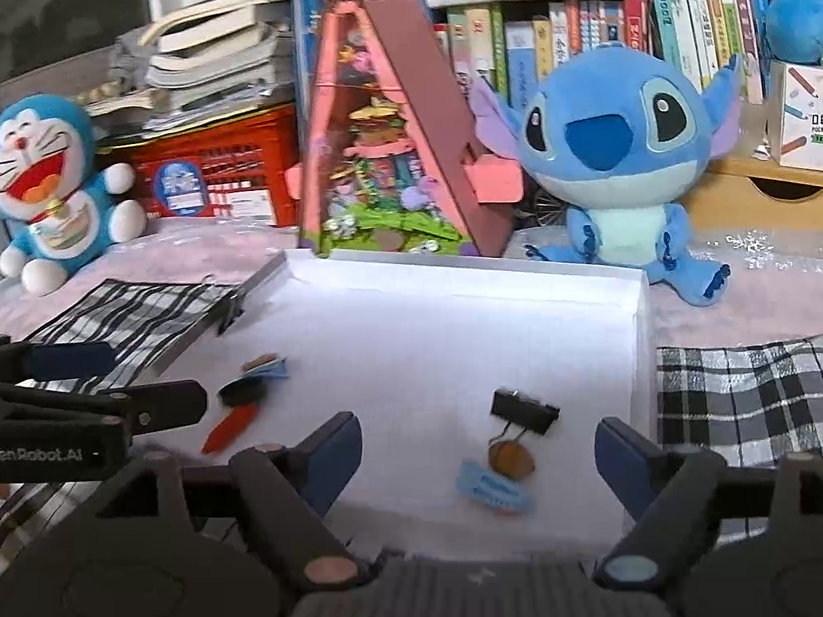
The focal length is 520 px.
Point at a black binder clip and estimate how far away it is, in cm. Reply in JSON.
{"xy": [524, 409], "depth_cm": 26.9}
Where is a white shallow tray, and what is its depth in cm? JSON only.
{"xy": [462, 280], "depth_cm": 38.5}
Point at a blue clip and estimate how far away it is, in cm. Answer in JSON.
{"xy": [497, 490], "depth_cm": 22.7}
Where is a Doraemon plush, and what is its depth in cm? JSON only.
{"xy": [52, 183], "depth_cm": 44.3}
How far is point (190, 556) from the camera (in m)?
0.05
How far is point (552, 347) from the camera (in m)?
0.33
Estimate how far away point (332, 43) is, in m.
0.34
